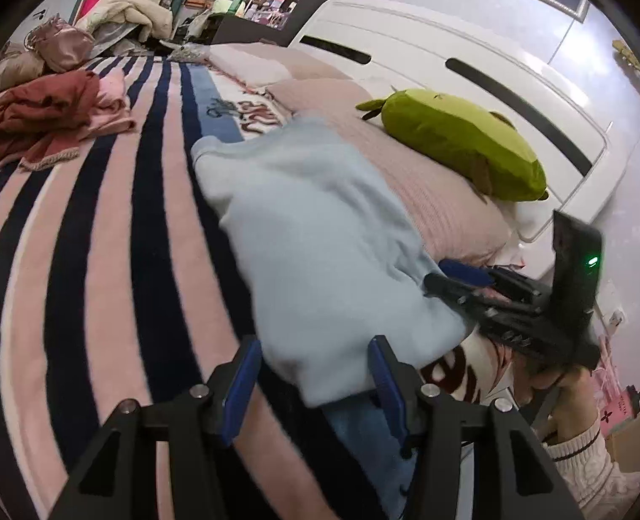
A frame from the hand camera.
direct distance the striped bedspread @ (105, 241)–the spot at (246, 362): 13.8 cm
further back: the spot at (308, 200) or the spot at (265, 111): the spot at (265, 111)
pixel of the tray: not in the image
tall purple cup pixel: not in this picture
